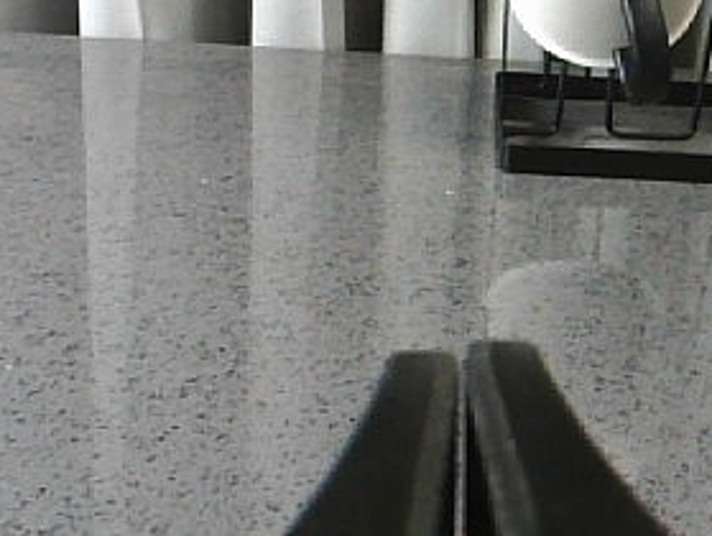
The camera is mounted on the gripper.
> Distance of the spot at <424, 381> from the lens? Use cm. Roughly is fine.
Looks like 11 cm.
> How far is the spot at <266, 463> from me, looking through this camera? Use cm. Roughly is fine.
Maybe 36 cm.
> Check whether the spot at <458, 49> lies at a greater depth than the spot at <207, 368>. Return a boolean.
True
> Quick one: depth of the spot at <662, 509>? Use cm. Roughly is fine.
It's about 34 cm away.
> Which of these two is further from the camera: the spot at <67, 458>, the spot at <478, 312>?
The spot at <478, 312> is further away.
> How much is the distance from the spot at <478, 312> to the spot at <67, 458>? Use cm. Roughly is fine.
approx 15 cm
